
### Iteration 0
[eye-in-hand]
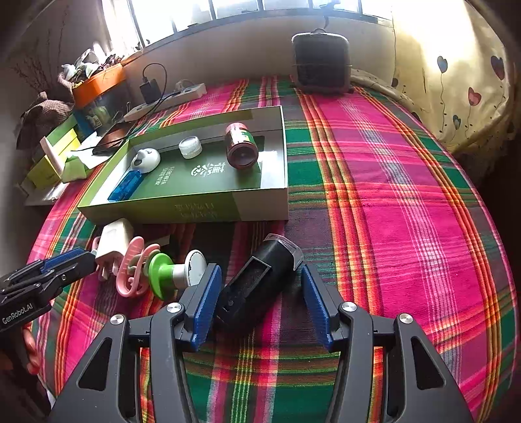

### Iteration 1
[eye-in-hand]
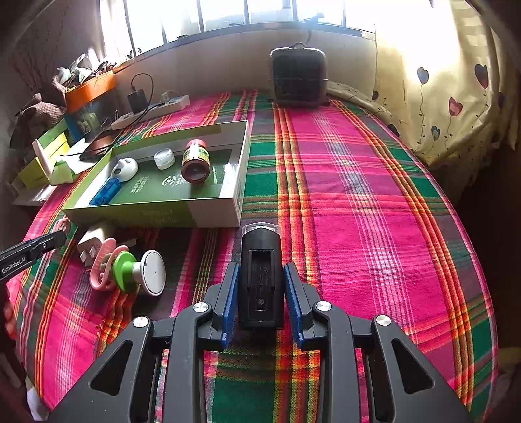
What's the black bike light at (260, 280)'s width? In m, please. 0.024
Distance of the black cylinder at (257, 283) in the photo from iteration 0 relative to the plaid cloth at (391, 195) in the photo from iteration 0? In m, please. 0.143
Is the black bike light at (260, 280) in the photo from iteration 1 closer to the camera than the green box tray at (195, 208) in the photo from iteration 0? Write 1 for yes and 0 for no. 1
